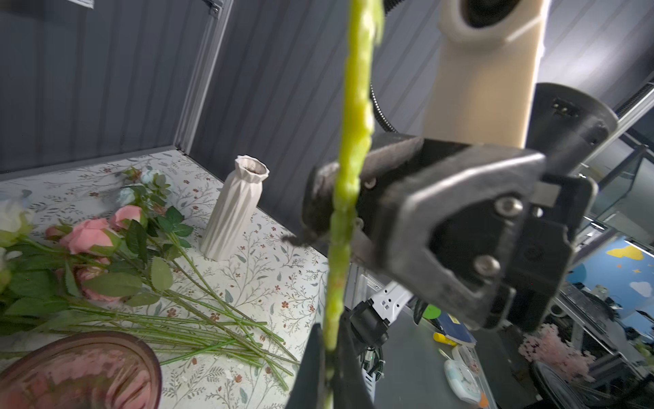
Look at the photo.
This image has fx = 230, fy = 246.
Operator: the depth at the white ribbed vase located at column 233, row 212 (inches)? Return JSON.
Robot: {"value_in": 19.3}
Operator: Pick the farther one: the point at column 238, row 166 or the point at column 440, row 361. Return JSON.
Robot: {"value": "point at column 440, row 361"}
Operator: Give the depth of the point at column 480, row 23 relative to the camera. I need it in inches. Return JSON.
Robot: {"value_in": 3.9}
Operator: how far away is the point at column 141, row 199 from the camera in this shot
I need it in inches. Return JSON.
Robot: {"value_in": 19.8}
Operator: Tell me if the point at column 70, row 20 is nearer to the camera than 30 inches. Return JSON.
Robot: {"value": true}
